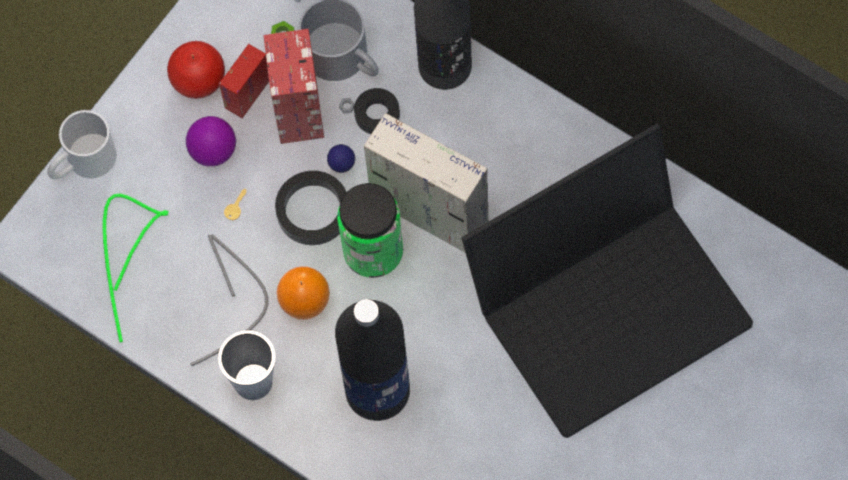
<question>What's the z-distance of the surface at (x=726, y=301) from the camera?
1) 2.23 m
2) 3.89 m</question>
<answer>2)</answer>
<question>From this vantage point, how far off is the cup near (x=248, y=364)?
1) 3.88 m
2) 8.37 m
3) 1.80 m
4) 0.83 m</question>
<answer>1)</answer>
<question>Report the depth value at the surface at (x=366, y=202).
1) 2.00 m
2) 3.80 m</question>
<answer>2)</answer>
<question>Give me the depth of the box near (x=293, y=86).
1) 3.86 m
2) 2.01 m</question>
<answer>1)</answer>
<question>Need the closer of the surface at (x=144, y=26) and the surface at (x=569, y=293) to the camera.
1) the surface at (x=144, y=26)
2) the surface at (x=569, y=293)</question>
<answer>2)</answer>
<question>Check whether the distance from the camera to the surface at (x=288, y=94) is below 2 m.
1) Yes
2) No</question>
<answer>2)</answer>
<question>please estimate depth for the surface at (x=506, y=246)
1) 3.80 m
2) 7.22 m
3) 2.00 m</question>
<answer>1)</answer>
<question>So how far away from us is the surface at (x=261, y=66) in this picture?
1) 3.97 m
2) 2.19 m</question>
<answer>1)</answer>
